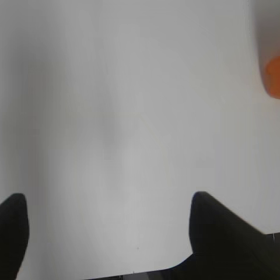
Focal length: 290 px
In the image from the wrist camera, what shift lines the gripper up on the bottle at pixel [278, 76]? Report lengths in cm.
17.8 centimeters right and 2.0 centimeters up should do it.
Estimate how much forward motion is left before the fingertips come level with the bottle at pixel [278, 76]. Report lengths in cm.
It's 20.3 centimeters.
